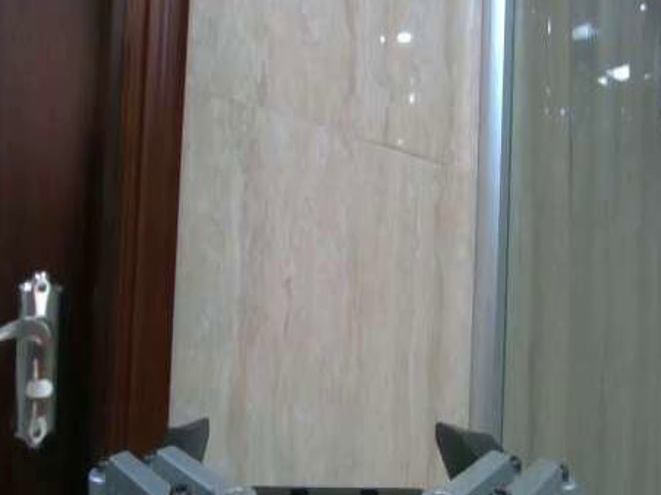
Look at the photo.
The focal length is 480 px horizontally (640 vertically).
How far is the surface at column 125, row 277 located from the surface at column 562, row 365? Answer: It's about 76.7 cm.
Find the distance between the surface at column 525, row 331 and the camera. Answer: Looks like 81.5 cm.
Estimate depth: the surface at column 125, row 277. Answer: About 46.6 cm.
Give the 3D distance separating the surface at column 358, row 44 and the surface at column 295, row 312. Answer: roughly 29.0 cm
